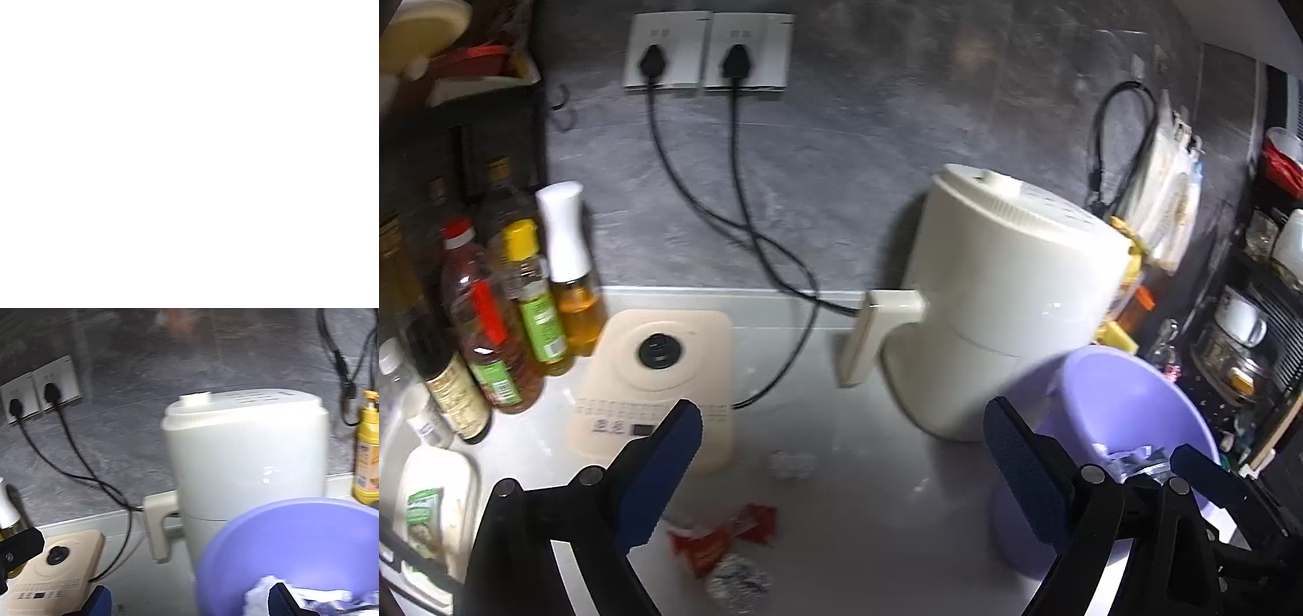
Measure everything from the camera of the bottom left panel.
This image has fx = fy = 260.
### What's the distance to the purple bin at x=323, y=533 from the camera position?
Approx. 9.2 inches

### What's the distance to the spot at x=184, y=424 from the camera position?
Approx. 10.5 inches

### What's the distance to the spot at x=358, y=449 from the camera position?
Approx. 18.4 inches

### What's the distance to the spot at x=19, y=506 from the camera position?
Approx. 20.3 inches

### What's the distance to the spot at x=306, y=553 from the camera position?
Approx. 9.6 inches

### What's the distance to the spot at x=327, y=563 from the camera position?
Approx. 9.4 inches

